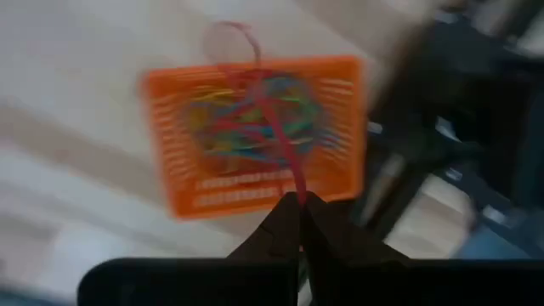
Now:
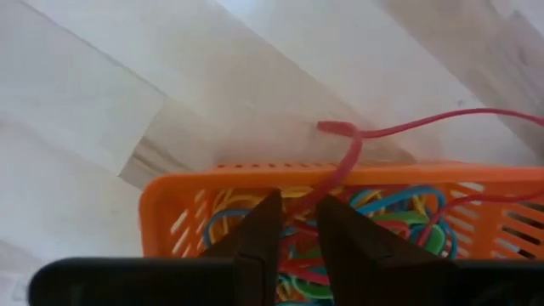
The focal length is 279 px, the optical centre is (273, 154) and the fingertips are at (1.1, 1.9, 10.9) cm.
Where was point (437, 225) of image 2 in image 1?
[311, 107]
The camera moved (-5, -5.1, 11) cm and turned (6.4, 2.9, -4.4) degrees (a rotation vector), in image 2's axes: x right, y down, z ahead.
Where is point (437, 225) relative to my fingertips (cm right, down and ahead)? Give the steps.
Match in image 1: (311, 107)
Lens distortion: small
Without the rotation = (311, 107) rotated by (-6.4, -2.9, 4.4) degrees = (299, 141)
Shift in x = 299 - 437 = -138 px
Pixels from centre = 299 - 273 = 26 px
Depth = (focal length × move right - pixels from centre × move ahead) / shift = (279 × (-5) - 26 × 11) / (-138) = (-1395 - 286) / (-138) = -1681 / (-138) = 12.2 cm
Right of the camera = (x - centre x) × depth / focal length = (437 - 273) × 12.2 / 279 = 7.2 cm
Down from the camera = (y - centre y) × depth / focal length = (225 - 154) × 12.2 / 279 = 3.1 cm
Offset = (right, down, depth) - fingertips = (7.2, 3.1, 12.2) - (1.1, 1.9, 10.9) = (6.1, 1.2, 1.3) cm
Between the fingers? no
